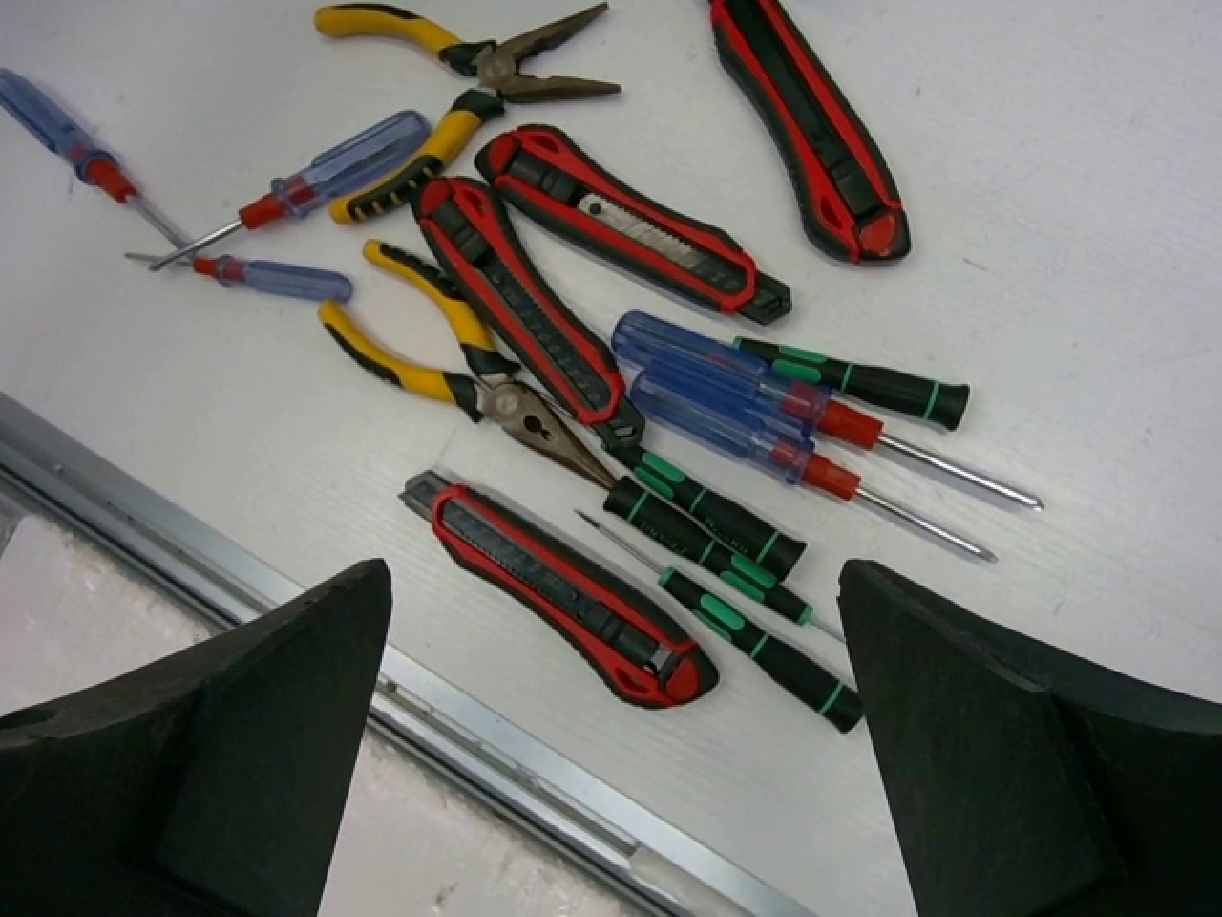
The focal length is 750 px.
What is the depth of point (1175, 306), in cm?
29.9
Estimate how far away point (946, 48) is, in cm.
32.3
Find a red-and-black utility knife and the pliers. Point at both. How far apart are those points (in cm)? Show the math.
Red-and-black utility knife: pixel (531, 167), depth ~ 33.4 cm
Pliers: pixel (493, 62), depth ~ 34.8 cm
Difference in the image plane ~ 5.9 cm
Depth difference = 34.8 - 33.4 = 1.4 cm
Straight-line distance = sqrt(difference in the image plane**2 + depth difference**2) = sqrt(5.9**2 + 1.4**2) = 6.1 cm
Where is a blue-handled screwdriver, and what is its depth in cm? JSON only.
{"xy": [86, 163], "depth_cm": 37.9}
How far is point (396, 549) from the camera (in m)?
0.349
